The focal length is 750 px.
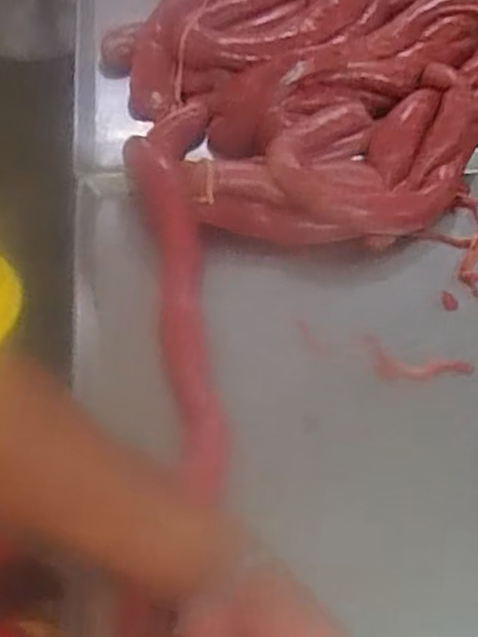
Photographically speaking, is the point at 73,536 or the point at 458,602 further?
the point at 458,602

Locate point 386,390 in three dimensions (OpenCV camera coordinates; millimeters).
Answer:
(108, 53, 541)

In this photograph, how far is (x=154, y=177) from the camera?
608mm

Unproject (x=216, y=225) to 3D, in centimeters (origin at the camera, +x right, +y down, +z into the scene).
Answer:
(-1.7, -7.3, 59.8)

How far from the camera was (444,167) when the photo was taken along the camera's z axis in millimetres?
610

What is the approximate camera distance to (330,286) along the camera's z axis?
581mm

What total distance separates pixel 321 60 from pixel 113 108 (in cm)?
20.4

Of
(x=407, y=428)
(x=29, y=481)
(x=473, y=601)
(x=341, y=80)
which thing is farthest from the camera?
(x=341, y=80)

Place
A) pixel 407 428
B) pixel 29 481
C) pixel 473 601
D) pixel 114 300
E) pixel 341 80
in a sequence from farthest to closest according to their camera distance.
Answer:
pixel 341 80
pixel 114 300
pixel 407 428
pixel 473 601
pixel 29 481

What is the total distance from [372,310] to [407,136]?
0.154m

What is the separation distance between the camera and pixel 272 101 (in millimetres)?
634

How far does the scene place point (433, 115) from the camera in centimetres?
62.1

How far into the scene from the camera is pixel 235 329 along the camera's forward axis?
1.873 ft

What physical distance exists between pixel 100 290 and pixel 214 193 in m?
0.117

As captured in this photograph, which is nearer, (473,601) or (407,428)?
(473,601)

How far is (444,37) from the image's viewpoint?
0.676m

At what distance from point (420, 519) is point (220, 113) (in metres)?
0.378

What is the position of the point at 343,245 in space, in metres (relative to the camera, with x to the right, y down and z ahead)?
(0.083, -0.057, 0.590)

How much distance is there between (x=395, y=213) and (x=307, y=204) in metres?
0.070

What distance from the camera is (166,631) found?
1.321 feet

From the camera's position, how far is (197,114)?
0.667 m

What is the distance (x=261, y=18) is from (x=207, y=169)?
8.21 inches

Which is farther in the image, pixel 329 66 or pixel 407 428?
pixel 329 66
